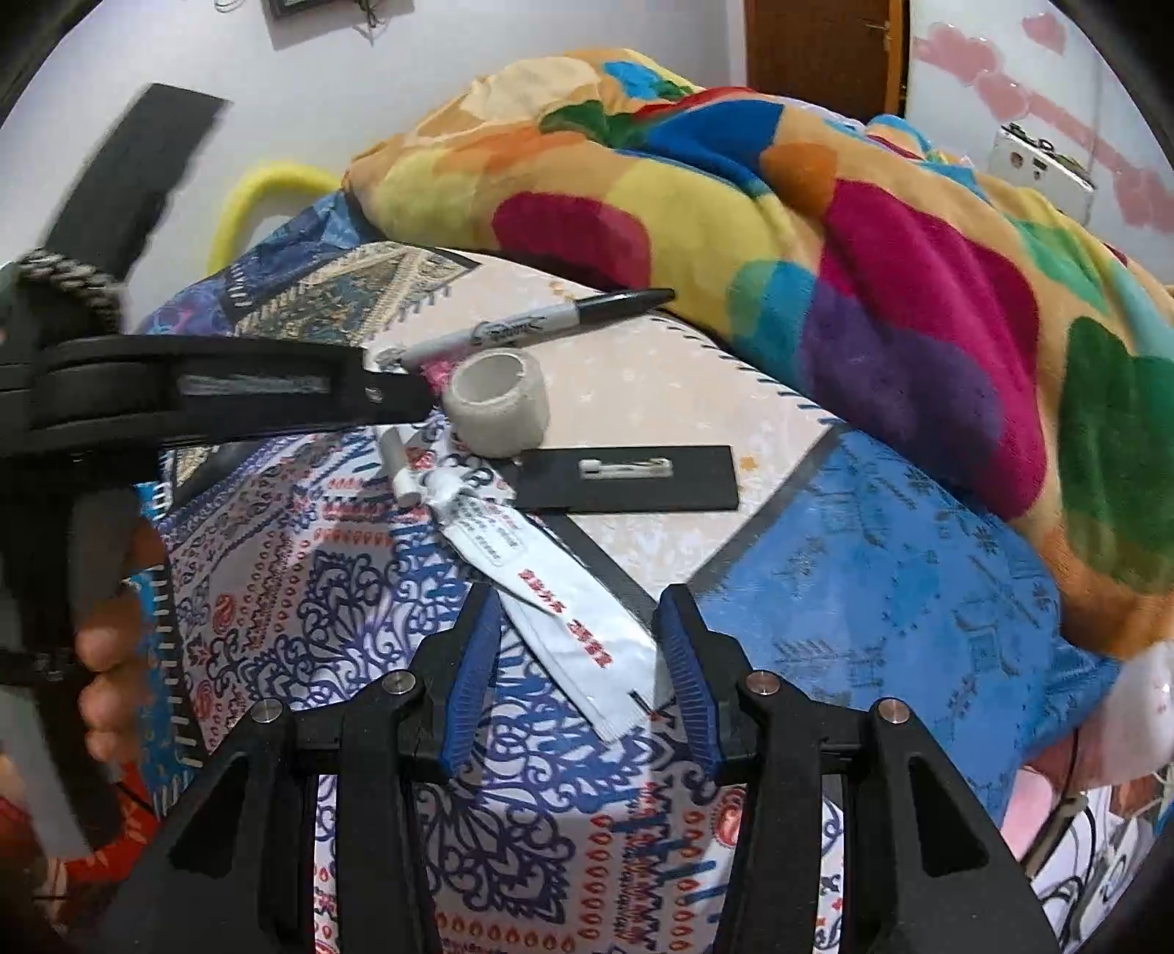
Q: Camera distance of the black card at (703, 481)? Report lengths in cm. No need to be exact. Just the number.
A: 14
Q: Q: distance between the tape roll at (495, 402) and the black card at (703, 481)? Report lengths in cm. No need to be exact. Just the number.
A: 7
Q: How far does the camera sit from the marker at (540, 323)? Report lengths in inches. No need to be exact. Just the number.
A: 8
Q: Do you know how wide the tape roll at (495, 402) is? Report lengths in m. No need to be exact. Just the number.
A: 0.03
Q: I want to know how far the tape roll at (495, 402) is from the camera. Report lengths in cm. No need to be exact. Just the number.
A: 15
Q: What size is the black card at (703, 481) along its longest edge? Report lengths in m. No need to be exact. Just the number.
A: 0.08
